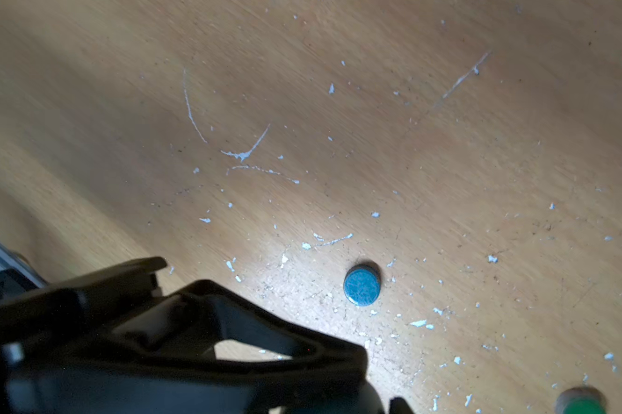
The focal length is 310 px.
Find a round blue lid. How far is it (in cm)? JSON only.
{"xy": [362, 280], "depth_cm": 27.7}
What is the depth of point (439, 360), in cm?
28.7
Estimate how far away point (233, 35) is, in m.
0.277
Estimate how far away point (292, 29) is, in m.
0.266
